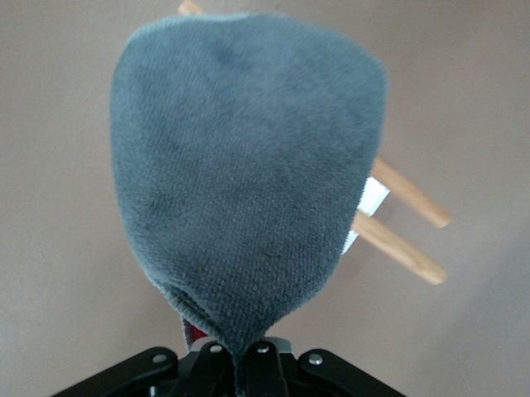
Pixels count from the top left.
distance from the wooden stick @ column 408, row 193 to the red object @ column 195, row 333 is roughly 175 millimetres
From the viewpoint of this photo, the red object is 144 millimetres away.
